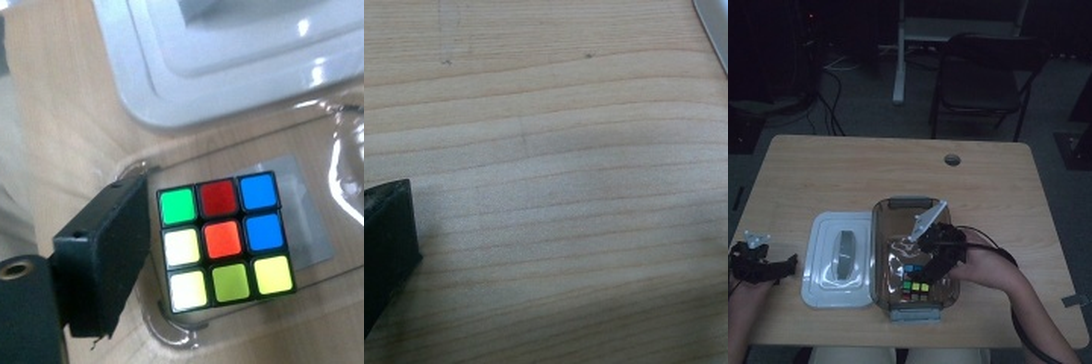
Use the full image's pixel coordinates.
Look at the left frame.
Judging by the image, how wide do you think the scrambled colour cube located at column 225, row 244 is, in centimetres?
approximately 5.5 centimetres

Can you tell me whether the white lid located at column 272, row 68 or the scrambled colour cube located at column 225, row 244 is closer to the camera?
the scrambled colour cube

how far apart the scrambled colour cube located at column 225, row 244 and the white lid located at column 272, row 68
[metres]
approximately 0.138 metres

